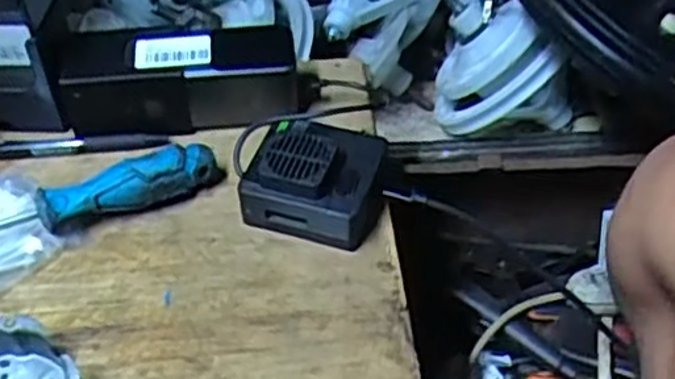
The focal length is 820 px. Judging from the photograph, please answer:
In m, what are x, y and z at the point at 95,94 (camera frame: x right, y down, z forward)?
(-0.161, -0.063, 0.538)

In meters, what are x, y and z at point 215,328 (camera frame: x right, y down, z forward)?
(-0.069, 0.079, 0.461)

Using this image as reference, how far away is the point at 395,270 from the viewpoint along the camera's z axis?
1.600ft

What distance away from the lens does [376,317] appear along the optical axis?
1.528 ft

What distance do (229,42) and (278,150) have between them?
105 millimetres

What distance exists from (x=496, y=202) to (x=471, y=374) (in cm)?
15.1

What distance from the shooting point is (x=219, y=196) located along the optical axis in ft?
1.710

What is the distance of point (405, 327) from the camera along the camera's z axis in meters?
0.464

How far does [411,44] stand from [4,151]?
1.338 ft

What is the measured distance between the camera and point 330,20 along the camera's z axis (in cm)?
75.6

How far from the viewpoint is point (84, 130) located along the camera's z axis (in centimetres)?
54.9

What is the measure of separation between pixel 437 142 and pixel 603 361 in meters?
0.241

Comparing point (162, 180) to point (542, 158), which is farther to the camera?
point (542, 158)

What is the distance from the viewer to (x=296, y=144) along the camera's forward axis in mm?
495

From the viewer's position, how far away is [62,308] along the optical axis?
0.468m

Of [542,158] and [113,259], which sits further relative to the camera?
[542,158]

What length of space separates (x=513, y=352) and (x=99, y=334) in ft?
1.329

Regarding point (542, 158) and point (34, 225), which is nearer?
point (34, 225)

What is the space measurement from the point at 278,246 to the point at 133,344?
104mm

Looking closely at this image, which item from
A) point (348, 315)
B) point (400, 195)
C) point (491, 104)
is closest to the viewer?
point (348, 315)

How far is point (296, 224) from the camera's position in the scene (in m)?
0.492

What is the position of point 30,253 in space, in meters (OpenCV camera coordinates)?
(-0.183, 0.038, 0.483)

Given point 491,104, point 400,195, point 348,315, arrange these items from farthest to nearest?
point 491,104 > point 400,195 > point 348,315
